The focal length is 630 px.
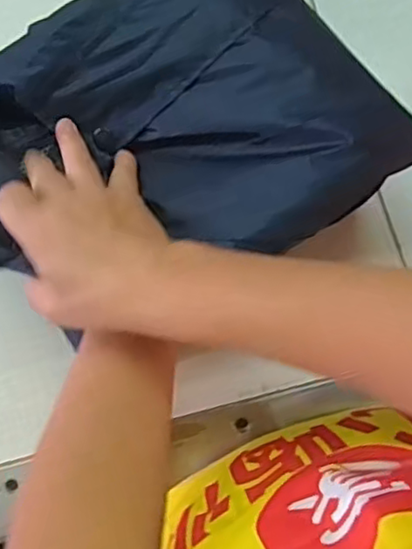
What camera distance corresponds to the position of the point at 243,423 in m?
0.472

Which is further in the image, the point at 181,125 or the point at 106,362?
the point at 181,125

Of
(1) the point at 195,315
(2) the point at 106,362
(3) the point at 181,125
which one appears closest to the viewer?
(1) the point at 195,315

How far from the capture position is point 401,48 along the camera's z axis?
525mm

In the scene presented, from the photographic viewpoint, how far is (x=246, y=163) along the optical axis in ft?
1.257

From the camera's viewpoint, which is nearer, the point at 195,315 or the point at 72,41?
the point at 195,315

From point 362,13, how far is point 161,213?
286 millimetres

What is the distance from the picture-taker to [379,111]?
396 mm

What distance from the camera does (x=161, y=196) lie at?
0.380 metres

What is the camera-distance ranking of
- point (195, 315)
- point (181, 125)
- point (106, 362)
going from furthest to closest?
point (181, 125)
point (106, 362)
point (195, 315)

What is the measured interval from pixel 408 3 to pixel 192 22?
0.769 ft

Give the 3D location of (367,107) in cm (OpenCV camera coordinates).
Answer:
(9.8, -10.4, 39.4)

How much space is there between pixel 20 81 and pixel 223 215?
0.157m

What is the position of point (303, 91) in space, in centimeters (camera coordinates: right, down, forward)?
(5.9, -11.3, 38.6)

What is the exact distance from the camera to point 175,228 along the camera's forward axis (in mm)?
368

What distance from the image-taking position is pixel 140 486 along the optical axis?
1.070 feet

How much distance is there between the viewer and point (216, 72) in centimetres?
39.4

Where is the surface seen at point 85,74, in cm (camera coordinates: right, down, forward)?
(-7.8, -12.9, 39.4)

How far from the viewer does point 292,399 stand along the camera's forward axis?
476mm

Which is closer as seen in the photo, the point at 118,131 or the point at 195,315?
the point at 195,315

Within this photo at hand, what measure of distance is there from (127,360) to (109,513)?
0.266ft

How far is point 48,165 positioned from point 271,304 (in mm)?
175

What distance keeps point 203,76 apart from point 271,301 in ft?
0.541
